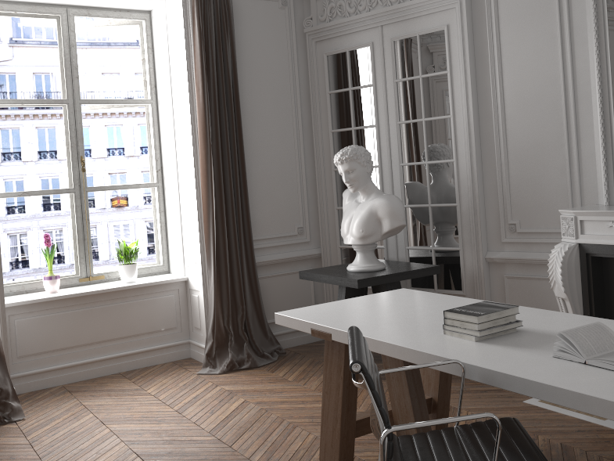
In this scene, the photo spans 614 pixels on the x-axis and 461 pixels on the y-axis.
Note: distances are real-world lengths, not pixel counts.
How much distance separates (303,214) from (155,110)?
1.59 m

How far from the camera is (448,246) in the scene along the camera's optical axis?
17.4 feet

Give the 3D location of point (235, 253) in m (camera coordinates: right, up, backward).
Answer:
(-0.58, -0.19, -5.59)

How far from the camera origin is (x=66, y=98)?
5646mm

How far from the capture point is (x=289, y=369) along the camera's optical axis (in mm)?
5383

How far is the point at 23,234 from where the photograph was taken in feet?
27.0

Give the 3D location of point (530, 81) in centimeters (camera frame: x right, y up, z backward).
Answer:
(156, 104, -477)

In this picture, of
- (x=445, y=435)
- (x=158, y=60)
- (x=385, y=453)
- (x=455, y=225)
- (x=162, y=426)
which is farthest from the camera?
(x=158, y=60)

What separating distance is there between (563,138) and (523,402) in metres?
1.76

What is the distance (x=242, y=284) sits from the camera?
563cm

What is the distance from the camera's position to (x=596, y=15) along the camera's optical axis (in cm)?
432

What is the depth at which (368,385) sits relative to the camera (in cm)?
203

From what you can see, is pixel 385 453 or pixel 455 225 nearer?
pixel 385 453

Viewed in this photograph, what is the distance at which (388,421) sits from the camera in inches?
79.6

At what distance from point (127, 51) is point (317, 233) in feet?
13.5

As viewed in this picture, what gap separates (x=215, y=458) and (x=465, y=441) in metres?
1.81

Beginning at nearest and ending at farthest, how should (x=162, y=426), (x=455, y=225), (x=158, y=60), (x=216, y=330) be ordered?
(x=162, y=426)
(x=455, y=225)
(x=216, y=330)
(x=158, y=60)

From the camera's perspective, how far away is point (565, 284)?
13.8 ft

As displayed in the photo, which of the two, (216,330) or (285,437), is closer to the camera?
(285,437)

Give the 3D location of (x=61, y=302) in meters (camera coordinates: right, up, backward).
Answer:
(-1.90, -0.55, -5.39)

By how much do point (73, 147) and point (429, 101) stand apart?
292 cm

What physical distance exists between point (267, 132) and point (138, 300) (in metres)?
1.76

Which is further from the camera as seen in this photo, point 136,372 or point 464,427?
point 136,372
